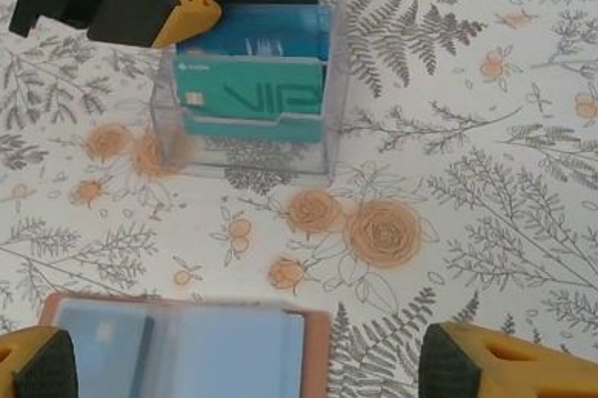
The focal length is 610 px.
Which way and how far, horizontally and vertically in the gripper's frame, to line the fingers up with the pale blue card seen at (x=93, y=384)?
The gripper should go 7.7 cm to the left and 17.6 cm down.
